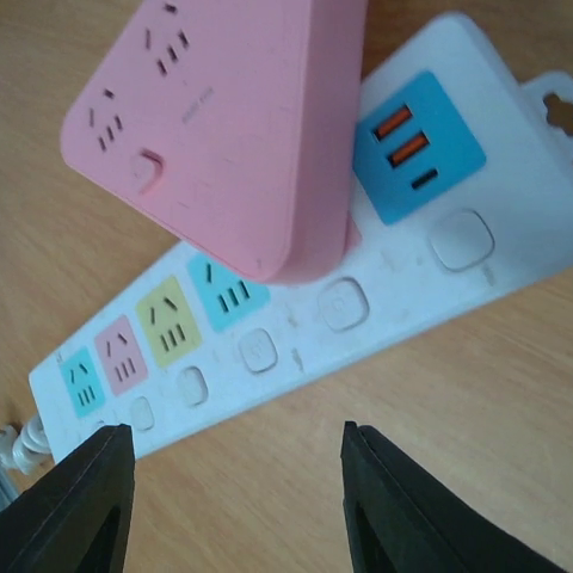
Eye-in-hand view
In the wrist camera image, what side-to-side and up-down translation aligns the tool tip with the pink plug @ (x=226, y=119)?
The move is 0.4 cm left and 5.4 cm up.
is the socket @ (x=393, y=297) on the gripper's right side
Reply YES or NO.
YES
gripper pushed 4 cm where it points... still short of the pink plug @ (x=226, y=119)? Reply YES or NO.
YES
